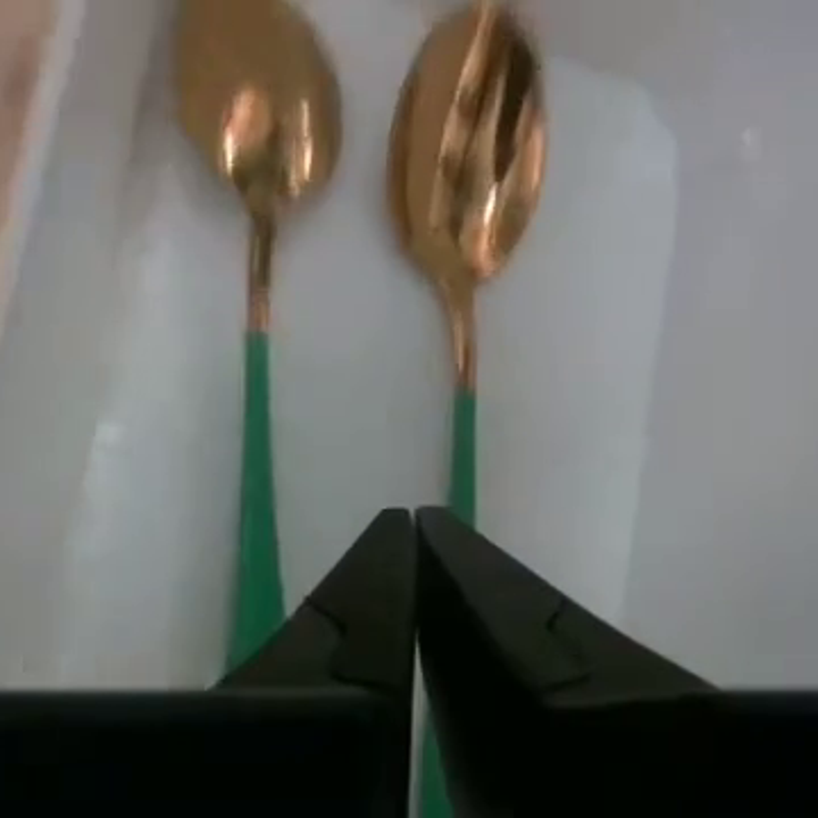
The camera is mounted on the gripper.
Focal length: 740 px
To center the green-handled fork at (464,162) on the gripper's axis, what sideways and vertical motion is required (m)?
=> 0.012 to the right, 0.053 up
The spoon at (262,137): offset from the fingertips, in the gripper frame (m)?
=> 0.028 to the left, 0.057 up, 0.051 forward
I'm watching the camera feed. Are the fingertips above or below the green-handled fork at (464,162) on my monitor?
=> below
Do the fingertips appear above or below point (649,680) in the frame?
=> above
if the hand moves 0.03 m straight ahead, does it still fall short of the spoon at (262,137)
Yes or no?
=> yes
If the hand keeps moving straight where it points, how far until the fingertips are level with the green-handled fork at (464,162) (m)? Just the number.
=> 0.058
